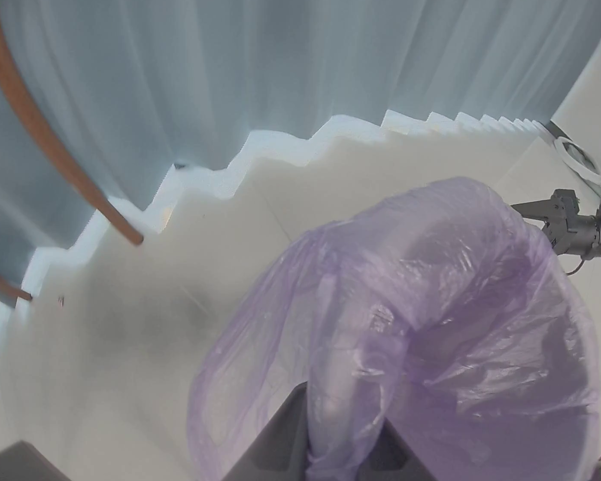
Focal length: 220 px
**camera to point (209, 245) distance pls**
about 425 mm

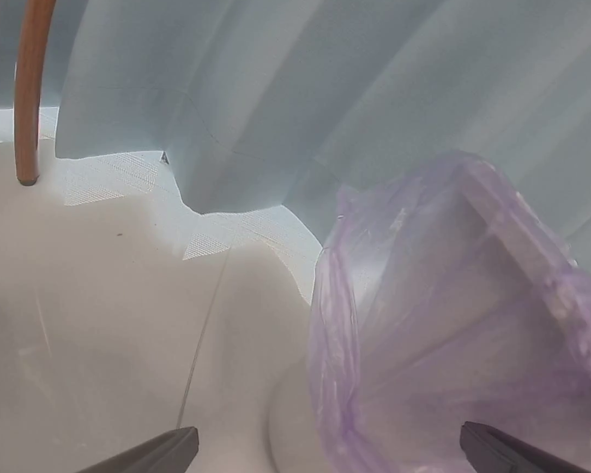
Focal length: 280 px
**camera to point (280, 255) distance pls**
about 442 mm

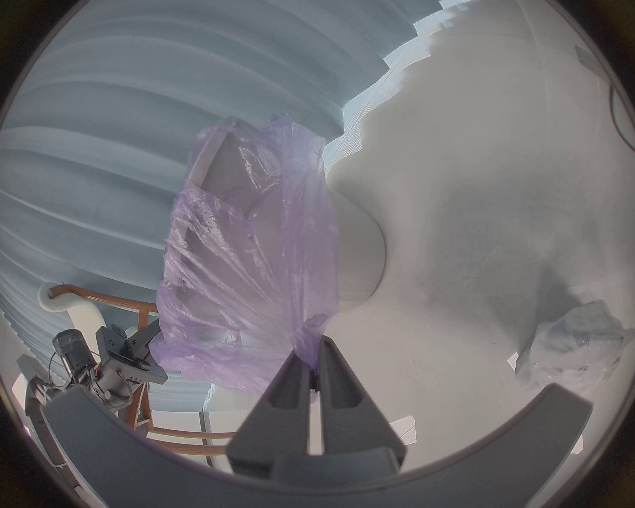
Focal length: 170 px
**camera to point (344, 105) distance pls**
about 359 mm

